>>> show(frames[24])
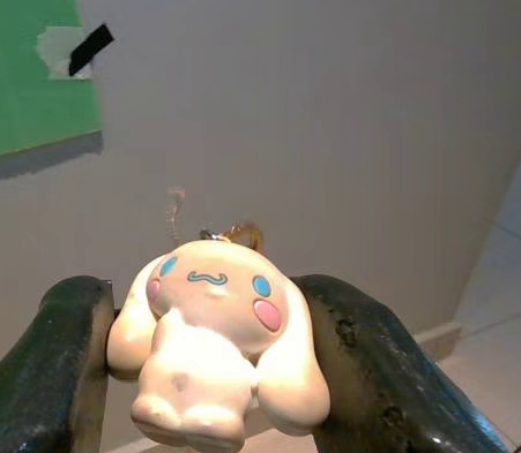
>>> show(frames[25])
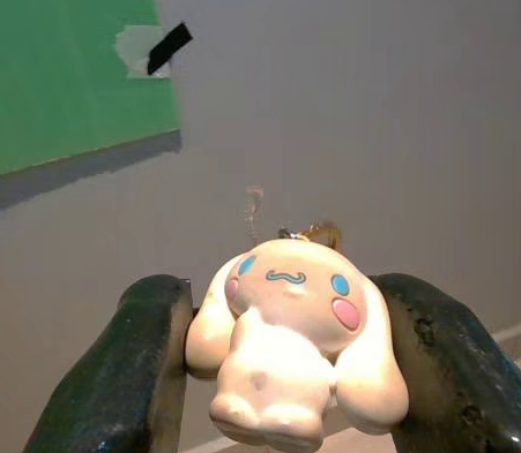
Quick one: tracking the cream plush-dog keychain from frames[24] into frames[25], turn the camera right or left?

right

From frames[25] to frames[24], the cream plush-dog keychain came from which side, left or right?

right

